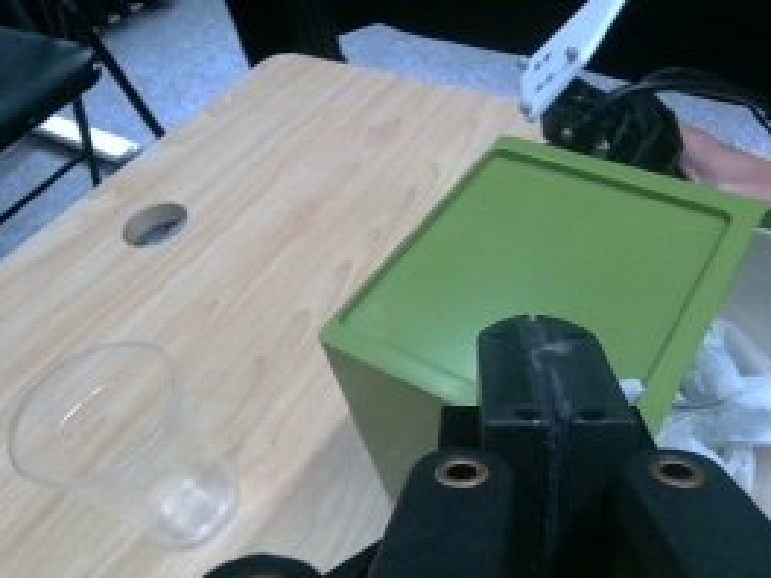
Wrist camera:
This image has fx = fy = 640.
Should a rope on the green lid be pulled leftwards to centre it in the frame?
Yes.
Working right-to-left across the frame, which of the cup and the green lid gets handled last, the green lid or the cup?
The cup.
